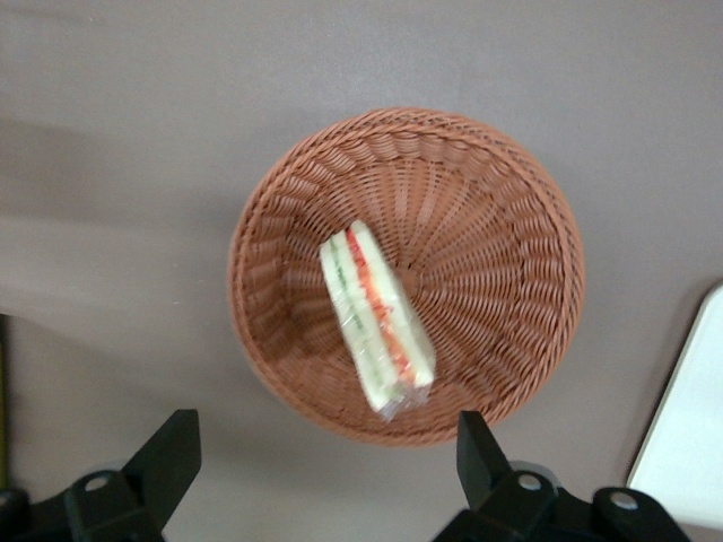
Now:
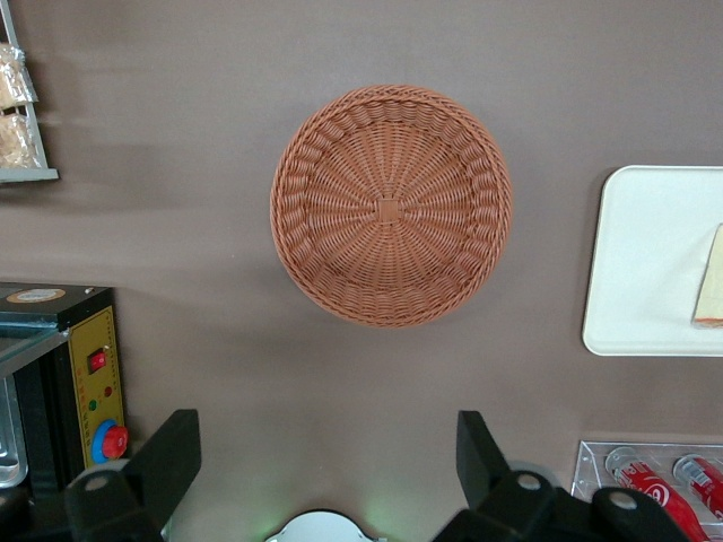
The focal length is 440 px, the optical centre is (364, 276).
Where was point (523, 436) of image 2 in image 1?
out of view
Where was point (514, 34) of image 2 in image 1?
[629, 64]
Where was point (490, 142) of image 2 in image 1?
[568, 222]
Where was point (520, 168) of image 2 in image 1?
[594, 255]
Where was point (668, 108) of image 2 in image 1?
out of view
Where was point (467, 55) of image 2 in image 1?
[553, 84]
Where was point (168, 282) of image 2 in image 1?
[84, 321]
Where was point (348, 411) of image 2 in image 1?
[301, 521]
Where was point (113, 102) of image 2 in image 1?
[29, 60]
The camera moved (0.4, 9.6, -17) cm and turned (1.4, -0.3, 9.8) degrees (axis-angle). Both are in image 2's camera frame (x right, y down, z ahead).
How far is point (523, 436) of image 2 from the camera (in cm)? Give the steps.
Match in image 1: out of view, so can't triangulate
Depth by eye ≈ 66.9 cm
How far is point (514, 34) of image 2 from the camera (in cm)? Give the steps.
Match in image 1: (629, 64)
Lens distortion: small
Corrected for the turn = (629, 64) rotated by (-1.4, 0.3, -9.8) degrees = (590, 35)
Parallax in x = 590 - 514 = 76 px
Pixels from centre = 590 - 364 = 226 px
Depth = (focal length * move right - pixels from centre * move ahead) / parallax = (440 * 0.4 - 226 * (-17)) / 76 = (176 - (-3842)) / 76 = 4018 / 76 = 52.9 cm
